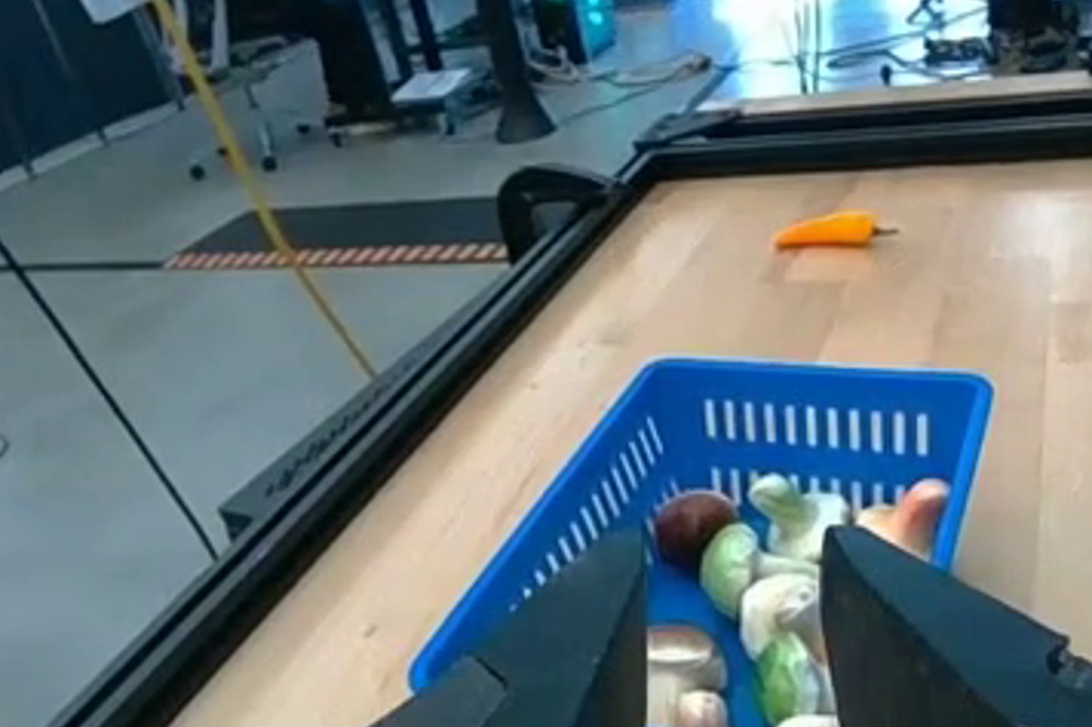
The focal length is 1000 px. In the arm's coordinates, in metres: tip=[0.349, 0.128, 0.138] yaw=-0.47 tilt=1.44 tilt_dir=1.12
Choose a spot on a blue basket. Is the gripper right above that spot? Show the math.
Blue basket: pixel (713, 424)
Where the gripper would land: below the picture
Error right in the picture ≈ -0.007 m
Error up in the picture ≈ 0.207 m
Picture right, in the arm's axes = (cos(yaw), sin(yaw)) = (cos(-0.47), sin(-0.47)) = (0.892, -0.453)
Picture up, in the arm's axes = (-sin(yaw), cos(yaw)) = (0.453, 0.892)
Move = error right * picture right + error up * picture up = -0.007 * (0.892, -0.453) + 0.207 * (0.453, 0.892) = (0.088, 0.188) m
Target = tip + move = (0.349, 0.128) + (0.088, 0.188) = (0.437, 0.316) m
Length of the move = sqrt(0.088^2 + 0.188^2) = 0.208 m
Lined up (within 0.02 m)? 0.208 >= 0.02, so no
